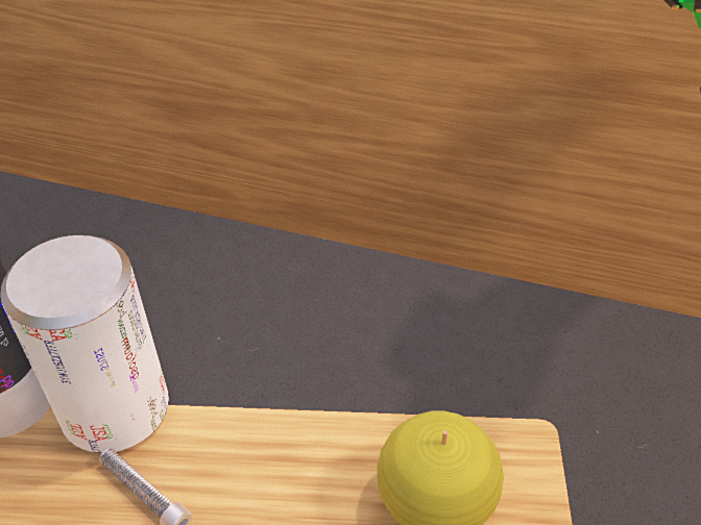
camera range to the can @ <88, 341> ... 401 millimetres
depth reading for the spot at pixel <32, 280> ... 407 millimetres
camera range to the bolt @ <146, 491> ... 446 millimetres
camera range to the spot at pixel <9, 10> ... 908 millimetres
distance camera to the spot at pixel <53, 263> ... 416 millimetres
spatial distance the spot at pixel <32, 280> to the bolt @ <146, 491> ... 133 millimetres
